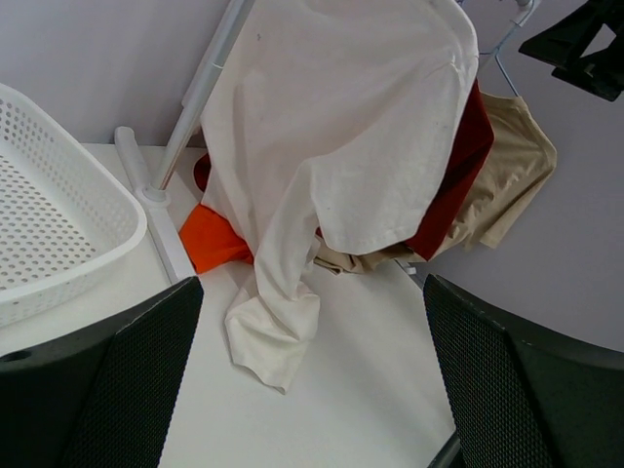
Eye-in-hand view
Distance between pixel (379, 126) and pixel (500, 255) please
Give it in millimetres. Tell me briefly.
Close to 541 mm.
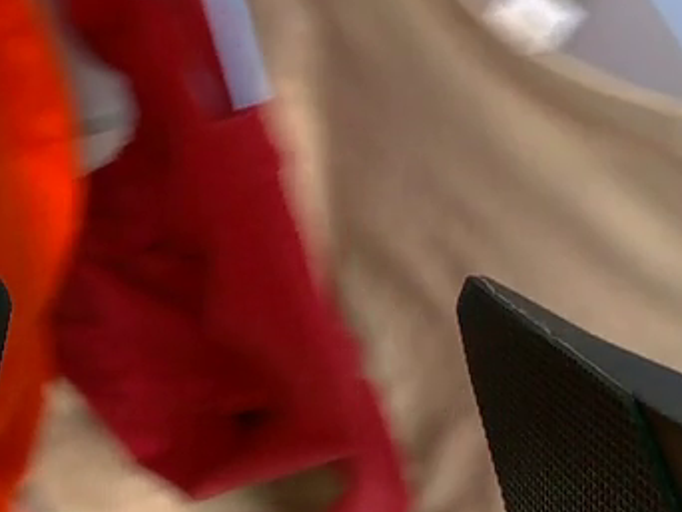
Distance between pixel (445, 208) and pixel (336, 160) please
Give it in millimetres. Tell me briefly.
Close to 111 mm.
